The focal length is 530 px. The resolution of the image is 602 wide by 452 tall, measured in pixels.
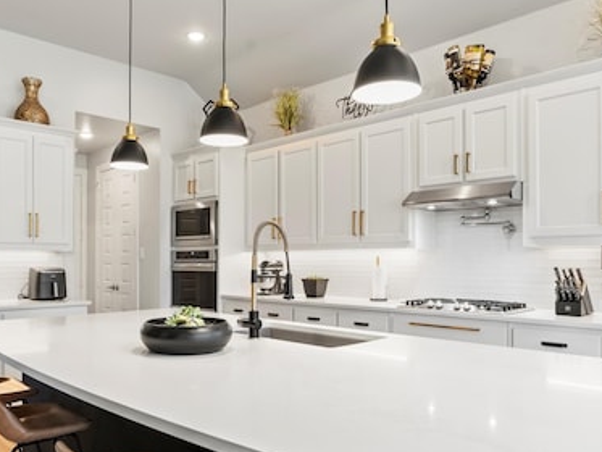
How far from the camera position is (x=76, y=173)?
6.66 m

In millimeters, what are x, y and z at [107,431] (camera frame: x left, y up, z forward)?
(815, -867, 2097)

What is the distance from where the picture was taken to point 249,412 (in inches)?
45.6

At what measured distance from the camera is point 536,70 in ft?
12.6

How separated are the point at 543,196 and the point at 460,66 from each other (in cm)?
110

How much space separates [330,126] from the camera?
453 cm

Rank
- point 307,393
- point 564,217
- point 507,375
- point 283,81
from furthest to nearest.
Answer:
point 283,81 → point 564,217 → point 507,375 → point 307,393

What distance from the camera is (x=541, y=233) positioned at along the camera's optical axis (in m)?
3.44

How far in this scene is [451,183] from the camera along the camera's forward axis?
384 cm

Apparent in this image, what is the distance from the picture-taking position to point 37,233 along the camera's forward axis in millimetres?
4243

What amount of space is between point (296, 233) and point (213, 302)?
3.45ft

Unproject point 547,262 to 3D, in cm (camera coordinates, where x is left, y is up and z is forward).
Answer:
(-162, -25, 373)

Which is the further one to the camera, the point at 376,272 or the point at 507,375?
the point at 376,272

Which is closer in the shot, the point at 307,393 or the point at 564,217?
the point at 307,393

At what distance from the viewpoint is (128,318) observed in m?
2.97

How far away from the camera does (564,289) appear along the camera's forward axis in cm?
331

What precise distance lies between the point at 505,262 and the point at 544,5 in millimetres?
1718

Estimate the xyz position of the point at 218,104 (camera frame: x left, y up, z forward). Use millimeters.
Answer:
(404, 581, 2560)

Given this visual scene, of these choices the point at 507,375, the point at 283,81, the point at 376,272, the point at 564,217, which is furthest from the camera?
the point at 283,81

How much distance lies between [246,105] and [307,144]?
4.32ft

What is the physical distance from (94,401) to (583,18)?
147 inches

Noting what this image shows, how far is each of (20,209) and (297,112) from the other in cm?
257

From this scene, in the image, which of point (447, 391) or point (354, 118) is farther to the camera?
point (354, 118)
